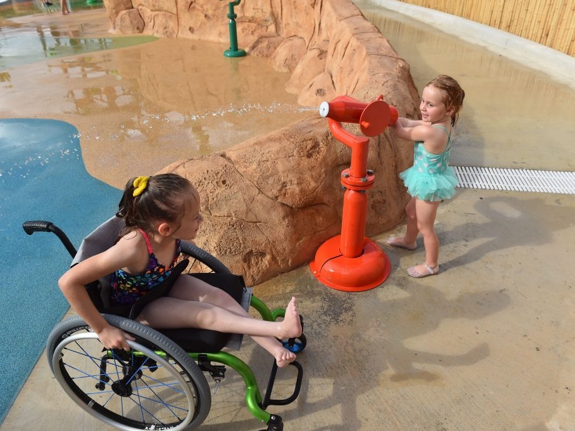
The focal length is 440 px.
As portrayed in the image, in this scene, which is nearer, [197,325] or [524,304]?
[197,325]

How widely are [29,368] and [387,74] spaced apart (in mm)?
2853

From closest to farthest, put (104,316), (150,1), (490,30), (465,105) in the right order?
(104,316) < (465,105) < (490,30) < (150,1)

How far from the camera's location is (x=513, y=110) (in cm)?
482

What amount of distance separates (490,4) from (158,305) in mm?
8052

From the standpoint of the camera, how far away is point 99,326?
4.76 feet

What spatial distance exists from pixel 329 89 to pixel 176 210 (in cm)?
426

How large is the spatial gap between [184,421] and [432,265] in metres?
1.58

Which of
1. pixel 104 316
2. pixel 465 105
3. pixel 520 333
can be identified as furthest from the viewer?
pixel 465 105

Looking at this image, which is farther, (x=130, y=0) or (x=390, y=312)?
(x=130, y=0)

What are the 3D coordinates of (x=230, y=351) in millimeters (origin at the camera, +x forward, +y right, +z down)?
(2118, -274, 651)

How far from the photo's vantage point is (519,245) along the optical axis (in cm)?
278

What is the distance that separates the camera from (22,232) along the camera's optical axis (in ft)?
10.7

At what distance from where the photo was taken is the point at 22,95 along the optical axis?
6.04 m

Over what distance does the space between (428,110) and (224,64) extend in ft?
19.2

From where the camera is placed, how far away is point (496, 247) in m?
2.78

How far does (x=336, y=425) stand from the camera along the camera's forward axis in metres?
1.79

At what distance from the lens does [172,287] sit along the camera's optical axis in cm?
171

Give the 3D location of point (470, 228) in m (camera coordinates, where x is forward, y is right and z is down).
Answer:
(2.96, 1.22, 0.09)

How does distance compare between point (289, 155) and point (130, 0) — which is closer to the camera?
point (289, 155)

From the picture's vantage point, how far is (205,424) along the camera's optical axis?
5.96 feet

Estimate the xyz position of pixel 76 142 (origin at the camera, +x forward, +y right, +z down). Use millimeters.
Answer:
(4675, -2233, -777)

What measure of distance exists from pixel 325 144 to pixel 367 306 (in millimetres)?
936
